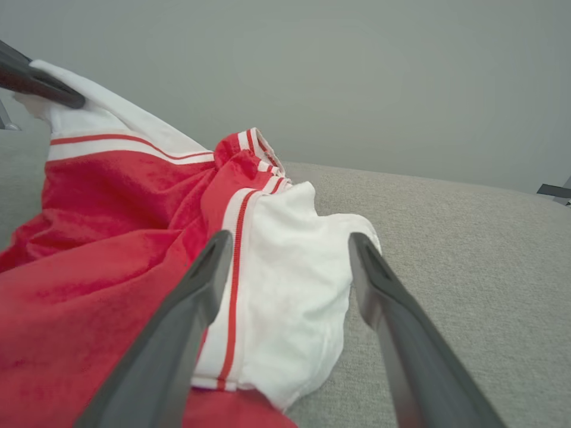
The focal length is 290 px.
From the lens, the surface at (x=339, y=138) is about 49.9 cm away.
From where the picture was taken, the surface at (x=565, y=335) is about 18.3 cm away.
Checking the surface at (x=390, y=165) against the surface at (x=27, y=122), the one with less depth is the surface at (x=390, y=165).
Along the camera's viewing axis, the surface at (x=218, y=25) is 42.4 cm out.
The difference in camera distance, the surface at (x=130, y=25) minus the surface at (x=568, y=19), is 8.6 cm.
